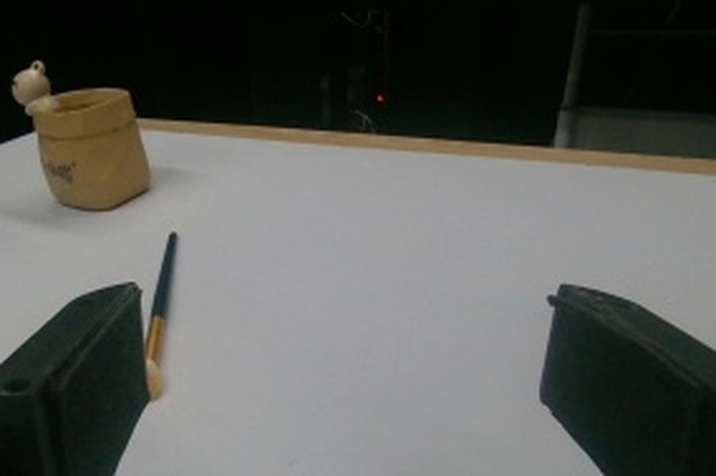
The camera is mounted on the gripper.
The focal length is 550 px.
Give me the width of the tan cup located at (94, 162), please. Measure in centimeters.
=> Approximately 7.6 cm
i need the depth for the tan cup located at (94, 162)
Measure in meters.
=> Approximately 0.402 m
